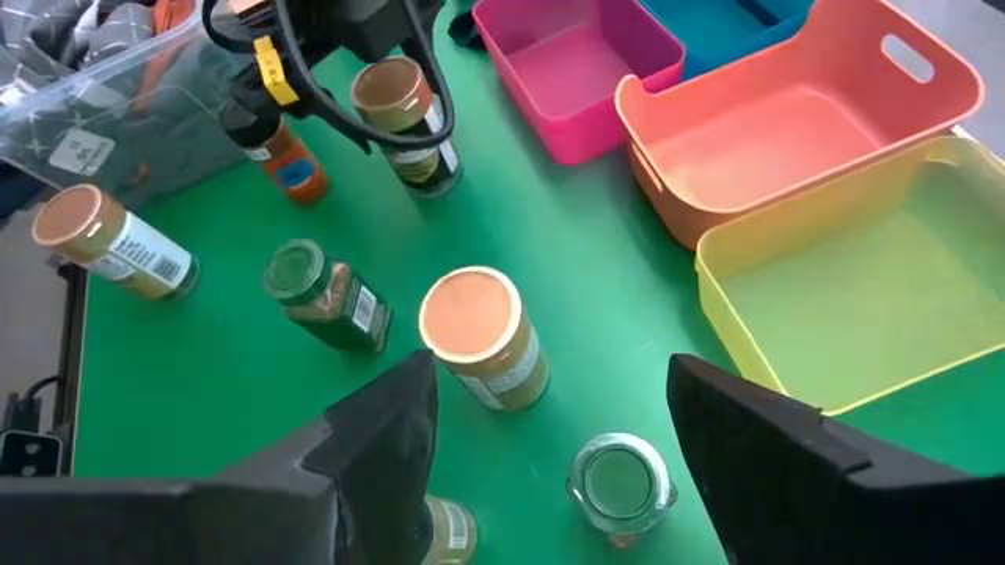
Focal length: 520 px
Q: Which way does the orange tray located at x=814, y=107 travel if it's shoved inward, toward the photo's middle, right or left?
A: Left
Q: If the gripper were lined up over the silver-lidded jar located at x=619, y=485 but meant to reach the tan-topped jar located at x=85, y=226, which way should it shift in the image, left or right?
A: Left
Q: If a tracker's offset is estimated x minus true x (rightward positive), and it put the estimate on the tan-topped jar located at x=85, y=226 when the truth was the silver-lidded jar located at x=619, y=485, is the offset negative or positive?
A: Negative
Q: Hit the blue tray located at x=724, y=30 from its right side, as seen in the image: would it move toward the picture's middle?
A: Yes
